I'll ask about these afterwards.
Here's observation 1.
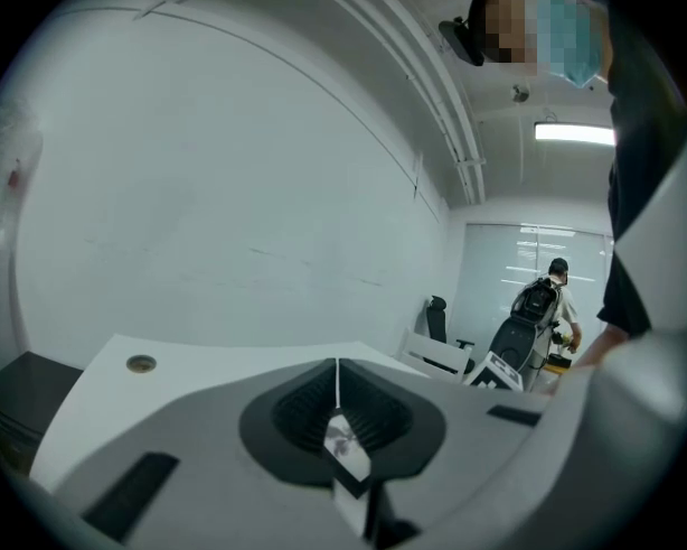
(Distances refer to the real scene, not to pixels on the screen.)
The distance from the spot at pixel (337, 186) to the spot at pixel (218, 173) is 61 centimetres.
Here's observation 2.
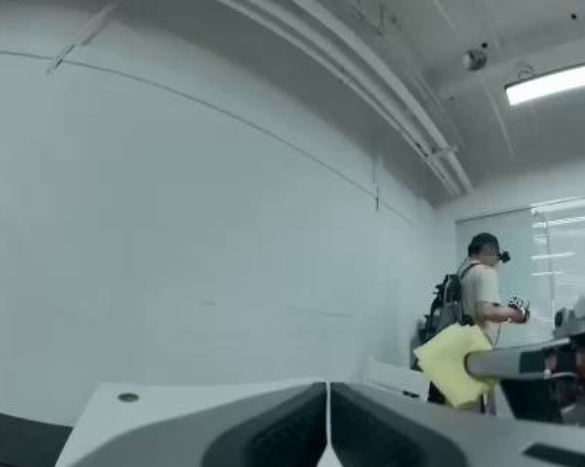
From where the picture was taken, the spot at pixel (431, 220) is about 259 centimetres away.
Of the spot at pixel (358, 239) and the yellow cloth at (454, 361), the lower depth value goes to the yellow cloth at (454, 361).
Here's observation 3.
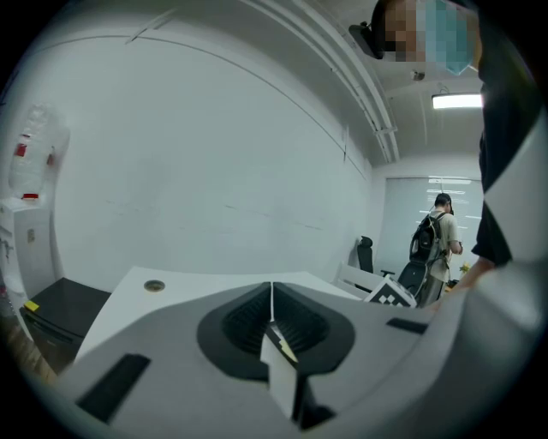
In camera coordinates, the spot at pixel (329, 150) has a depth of 129 centimetres.
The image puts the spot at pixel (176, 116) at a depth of 51 centimetres.
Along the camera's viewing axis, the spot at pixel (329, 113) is 130 centimetres out.
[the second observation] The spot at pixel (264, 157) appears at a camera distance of 139 centimetres.
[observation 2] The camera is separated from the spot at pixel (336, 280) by 147 centimetres.
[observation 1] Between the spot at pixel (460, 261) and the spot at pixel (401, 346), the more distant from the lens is the spot at pixel (460, 261).
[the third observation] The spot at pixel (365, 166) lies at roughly 202 centimetres from the camera.
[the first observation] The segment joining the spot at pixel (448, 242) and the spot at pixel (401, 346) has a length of 225 centimetres.
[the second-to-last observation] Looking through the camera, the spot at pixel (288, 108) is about 161 centimetres away.
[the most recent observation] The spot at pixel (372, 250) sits 191 centimetres from the camera.
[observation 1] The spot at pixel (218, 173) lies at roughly 51 centimetres from the camera.
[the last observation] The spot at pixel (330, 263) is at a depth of 148 centimetres.
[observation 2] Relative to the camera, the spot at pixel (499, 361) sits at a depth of 11 centimetres.
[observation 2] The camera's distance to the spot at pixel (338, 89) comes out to 205 centimetres.
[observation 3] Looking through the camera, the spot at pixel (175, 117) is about 51 centimetres away.
